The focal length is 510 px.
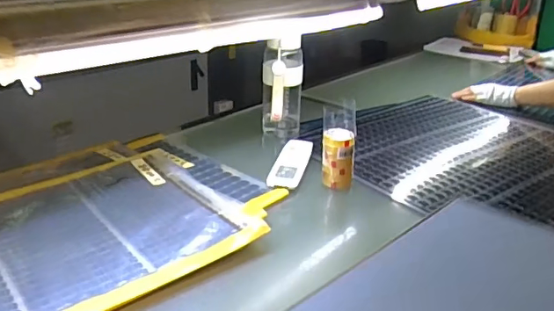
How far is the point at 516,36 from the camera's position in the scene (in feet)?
7.290

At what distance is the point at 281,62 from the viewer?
1.026 metres

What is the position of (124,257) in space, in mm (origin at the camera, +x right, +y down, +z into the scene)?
(-195, 131, 657)

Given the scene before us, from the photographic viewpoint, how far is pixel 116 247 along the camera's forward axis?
67.9cm

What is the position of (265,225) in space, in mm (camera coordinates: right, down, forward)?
(-17, 98, 722)

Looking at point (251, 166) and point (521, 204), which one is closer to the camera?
point (521, 204)

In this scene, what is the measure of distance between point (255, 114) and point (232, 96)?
160.6cm

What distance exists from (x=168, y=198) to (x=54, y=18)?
340mm

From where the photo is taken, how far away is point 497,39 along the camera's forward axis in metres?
2.223

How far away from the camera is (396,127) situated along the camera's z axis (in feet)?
3.837

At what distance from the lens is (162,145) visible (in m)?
1.038

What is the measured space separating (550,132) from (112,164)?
976 millimetres

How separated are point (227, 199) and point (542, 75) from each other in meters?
1.613

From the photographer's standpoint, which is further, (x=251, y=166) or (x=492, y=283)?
(x=251, y=166)

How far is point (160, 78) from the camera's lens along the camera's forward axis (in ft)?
8.347

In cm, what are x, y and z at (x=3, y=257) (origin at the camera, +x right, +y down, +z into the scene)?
(-34.8, 13.0, 65.2)

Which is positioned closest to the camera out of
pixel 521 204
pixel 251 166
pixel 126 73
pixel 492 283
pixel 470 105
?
pixel 492 283

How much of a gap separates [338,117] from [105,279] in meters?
0.450

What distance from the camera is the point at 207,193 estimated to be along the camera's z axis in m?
0.822

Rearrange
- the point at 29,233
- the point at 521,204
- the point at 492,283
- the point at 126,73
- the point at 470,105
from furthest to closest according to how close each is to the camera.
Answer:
the point at 126,73 > the point at 470,105 > the point at 521,204 > the point at 29,233 > the point at 492,283

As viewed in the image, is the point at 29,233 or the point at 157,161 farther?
the point at 157,161

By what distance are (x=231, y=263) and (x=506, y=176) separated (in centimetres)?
55.6

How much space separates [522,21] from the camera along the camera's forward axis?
2207 mm
